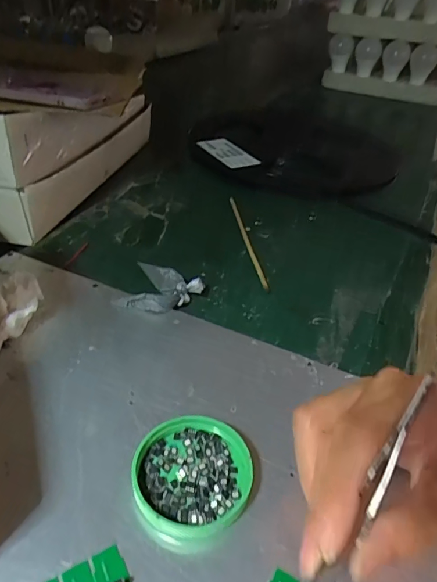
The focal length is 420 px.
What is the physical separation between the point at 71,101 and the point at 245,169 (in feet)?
0.838

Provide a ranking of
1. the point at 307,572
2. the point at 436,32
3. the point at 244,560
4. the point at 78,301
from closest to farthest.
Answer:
the point at 307,572 < the point at 244,560 < the point at 78,301 < the point at 436,32

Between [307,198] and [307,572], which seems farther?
[307,198]

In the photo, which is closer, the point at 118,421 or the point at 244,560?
the point at 244,560

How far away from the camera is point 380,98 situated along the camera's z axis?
982mm

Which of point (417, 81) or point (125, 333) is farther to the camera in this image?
point (417, 81)

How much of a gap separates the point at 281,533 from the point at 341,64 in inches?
41.66

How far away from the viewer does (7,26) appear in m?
1.052

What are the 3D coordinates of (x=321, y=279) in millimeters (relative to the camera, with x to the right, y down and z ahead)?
(99, -11, 408)

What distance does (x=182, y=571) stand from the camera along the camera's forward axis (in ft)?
0.663

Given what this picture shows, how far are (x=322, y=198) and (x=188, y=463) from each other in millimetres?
400

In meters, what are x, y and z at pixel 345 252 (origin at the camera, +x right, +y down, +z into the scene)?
(0.134, -0.040, 0.446)

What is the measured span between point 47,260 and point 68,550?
0.866 ft

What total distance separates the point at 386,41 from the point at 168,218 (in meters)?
0.777

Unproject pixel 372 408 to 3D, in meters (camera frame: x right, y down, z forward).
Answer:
(0.067, 0.051, 0.184)

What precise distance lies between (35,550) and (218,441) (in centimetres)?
10.7

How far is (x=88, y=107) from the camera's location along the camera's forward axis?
1.266 feet

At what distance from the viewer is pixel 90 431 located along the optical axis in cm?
25.7

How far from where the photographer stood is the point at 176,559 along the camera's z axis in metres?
0.206

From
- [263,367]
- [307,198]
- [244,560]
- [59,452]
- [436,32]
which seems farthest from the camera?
[436,32]

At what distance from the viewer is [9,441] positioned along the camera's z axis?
9.82 inches

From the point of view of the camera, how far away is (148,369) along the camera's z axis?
296mm

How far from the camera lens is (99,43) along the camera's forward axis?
0.993 meters
